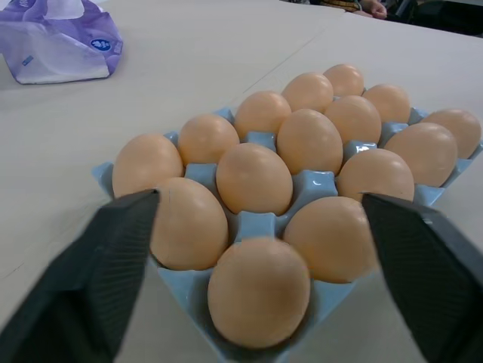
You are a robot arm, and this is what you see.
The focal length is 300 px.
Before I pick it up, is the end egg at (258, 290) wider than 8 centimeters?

no

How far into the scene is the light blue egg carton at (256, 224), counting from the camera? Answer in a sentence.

The light blue egg carton at (256, 224) lies at roughly 13.7 centimeters from the camera.

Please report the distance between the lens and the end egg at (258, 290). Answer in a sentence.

The distance between the camera and the end egg at (258, 290) comes out to 10.5 centimeters.

